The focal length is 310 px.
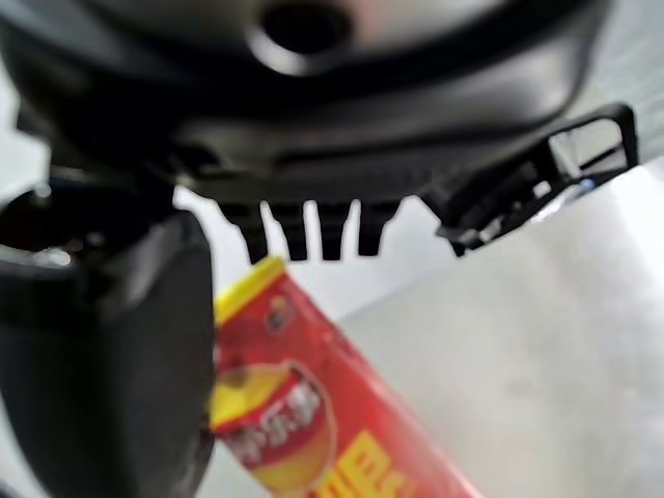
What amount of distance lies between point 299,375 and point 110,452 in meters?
0.049

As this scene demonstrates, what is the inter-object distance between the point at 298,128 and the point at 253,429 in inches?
3.30

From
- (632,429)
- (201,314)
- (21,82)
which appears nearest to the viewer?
(21,82)

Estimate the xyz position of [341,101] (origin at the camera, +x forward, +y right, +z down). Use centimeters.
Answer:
(5.0, 0.2, -2.5)

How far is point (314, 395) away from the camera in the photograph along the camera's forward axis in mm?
93

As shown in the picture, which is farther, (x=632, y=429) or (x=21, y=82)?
(x=632, y=429)

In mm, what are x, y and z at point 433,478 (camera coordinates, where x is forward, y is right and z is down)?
(103, 34, 72)

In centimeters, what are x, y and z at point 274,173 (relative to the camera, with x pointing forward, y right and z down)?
(6.2, -1.1, -1.7)

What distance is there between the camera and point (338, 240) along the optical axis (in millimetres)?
132

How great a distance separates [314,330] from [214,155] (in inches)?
2.36

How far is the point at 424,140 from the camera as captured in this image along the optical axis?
56 mm

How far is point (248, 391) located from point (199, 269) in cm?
4.5

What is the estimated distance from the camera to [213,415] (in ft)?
0.285

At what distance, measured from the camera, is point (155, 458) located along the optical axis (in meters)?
0.064

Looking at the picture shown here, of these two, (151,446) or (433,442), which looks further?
(433,442)

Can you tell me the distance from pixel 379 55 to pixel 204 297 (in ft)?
0.191

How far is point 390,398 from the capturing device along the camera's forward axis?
10.5 cm

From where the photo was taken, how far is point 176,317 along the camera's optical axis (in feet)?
0.205

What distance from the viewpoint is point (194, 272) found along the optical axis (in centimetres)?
6.6

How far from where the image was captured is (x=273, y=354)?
0.095 metres

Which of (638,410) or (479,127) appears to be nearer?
(479,127)

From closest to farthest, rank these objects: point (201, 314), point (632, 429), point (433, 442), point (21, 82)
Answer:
point (21, 82), point (201, 314), point (433, 442), point (632, 429)

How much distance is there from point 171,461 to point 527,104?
0.329 feet
